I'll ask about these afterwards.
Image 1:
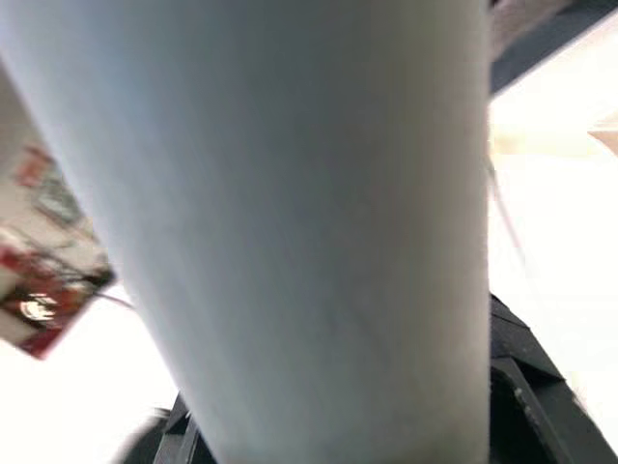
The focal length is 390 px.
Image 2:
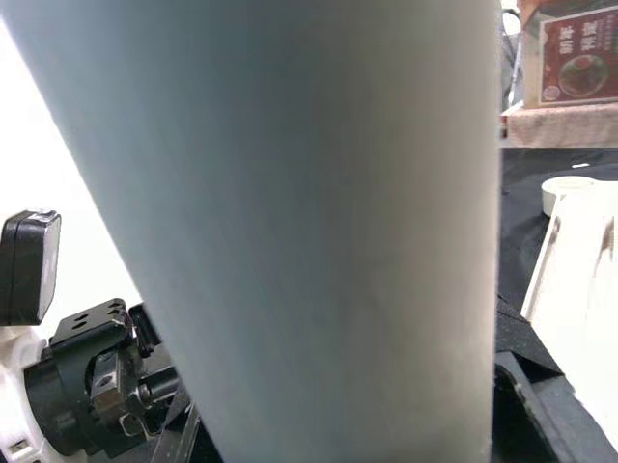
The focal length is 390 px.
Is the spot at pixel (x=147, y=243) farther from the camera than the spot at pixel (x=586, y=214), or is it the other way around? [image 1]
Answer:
The spot at pixel (x=586, y=214).
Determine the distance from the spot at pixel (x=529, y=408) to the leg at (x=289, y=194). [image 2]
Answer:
Approx. 5.2 cm.
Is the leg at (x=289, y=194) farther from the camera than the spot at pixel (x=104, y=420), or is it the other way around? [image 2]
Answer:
The spot at pixel (x=104, y=420).
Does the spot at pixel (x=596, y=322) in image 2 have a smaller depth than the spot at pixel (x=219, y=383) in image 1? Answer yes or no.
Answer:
No.
